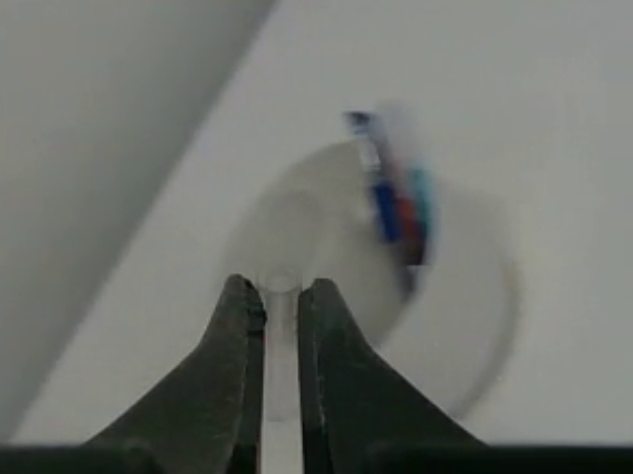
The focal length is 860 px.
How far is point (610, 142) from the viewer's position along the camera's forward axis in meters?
0.477

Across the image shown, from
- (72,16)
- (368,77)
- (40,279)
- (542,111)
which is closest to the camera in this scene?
(542,111)

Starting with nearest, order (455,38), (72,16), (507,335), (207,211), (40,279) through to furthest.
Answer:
(507,335) < (455,38) < (207,211) < (72,16) < (40,279)

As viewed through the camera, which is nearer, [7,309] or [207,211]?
[207,211]

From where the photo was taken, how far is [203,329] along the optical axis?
626 mm

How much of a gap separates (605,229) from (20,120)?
1.692 feet

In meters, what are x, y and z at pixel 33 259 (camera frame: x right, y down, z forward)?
(-0.261, 0.020, 0.787)

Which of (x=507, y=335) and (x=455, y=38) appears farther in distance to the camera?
(x=455, y=38)

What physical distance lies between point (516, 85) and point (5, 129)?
17.61 inches

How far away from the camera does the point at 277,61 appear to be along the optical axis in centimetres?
73.0

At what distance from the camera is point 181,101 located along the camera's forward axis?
0.836 meters

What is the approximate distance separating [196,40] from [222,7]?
0.141 ft

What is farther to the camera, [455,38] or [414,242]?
[455,38]

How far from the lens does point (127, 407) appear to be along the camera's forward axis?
0.641 m

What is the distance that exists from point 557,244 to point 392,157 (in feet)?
0.377

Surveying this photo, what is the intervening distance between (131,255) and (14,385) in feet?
0.626

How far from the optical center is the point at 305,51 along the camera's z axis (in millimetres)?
712

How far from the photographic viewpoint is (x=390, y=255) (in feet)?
1.412

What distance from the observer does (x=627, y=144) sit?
0.469 metres

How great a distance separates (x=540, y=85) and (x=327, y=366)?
1.508 feet

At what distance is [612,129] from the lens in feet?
1.575

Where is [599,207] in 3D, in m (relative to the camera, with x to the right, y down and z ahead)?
(0.151, -0.016, 0.462)

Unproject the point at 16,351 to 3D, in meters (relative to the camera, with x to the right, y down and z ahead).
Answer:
(-0.280, 0.106, 0.800)
